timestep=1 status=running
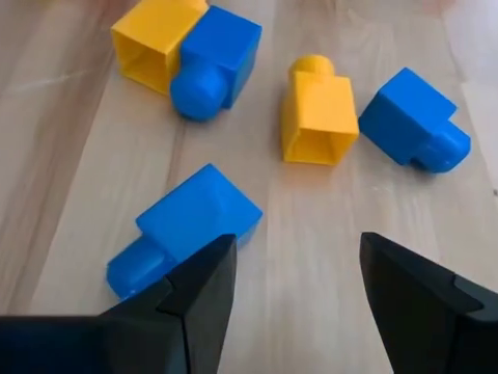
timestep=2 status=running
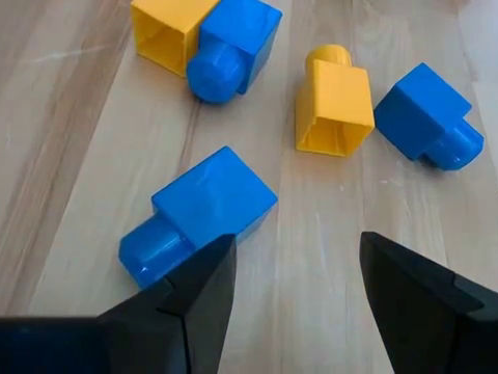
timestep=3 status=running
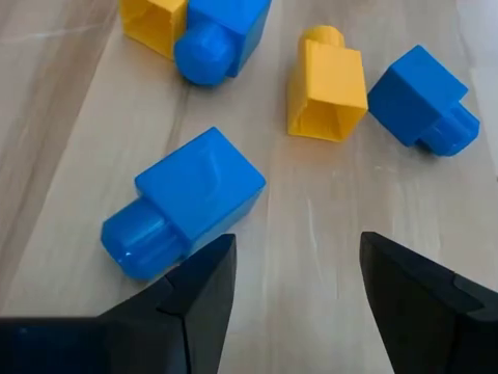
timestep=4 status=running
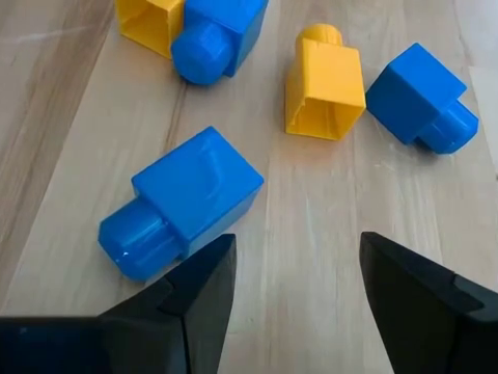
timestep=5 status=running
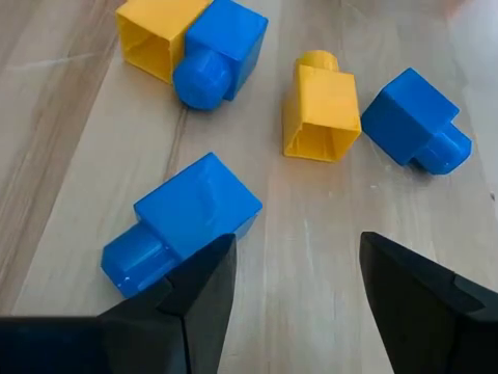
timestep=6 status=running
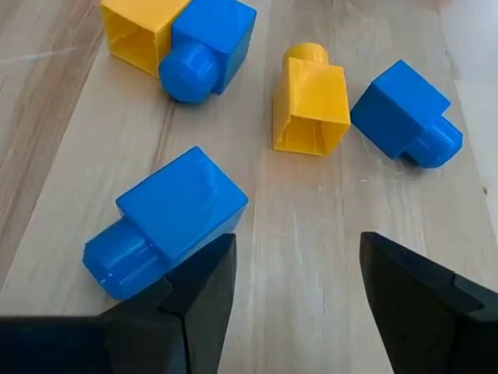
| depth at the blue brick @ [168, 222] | 12.1 cm |
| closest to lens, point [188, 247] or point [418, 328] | point [418, 328] |
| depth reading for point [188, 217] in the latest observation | 12.4 cm |
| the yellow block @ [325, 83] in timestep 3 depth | 15.7 cm |
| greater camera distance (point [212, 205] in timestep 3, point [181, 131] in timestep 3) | point [181, 131] in timestep 3 |
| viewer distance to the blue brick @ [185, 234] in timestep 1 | 12.6 cm |
